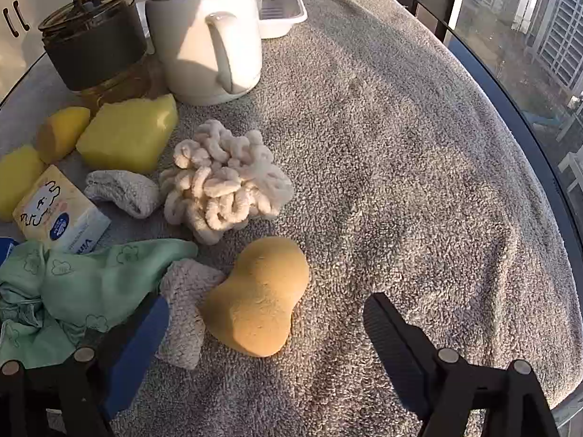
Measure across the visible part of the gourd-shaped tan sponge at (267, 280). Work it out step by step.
Actual size ≈ 5.5 cm
Edge pixels: (228, 346), (292, 240)
Size in pixels = √((292 − 228)² + (346 − 240)²) = 124 px
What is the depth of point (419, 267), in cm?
14.6
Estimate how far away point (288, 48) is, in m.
0.267
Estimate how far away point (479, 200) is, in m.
0.163
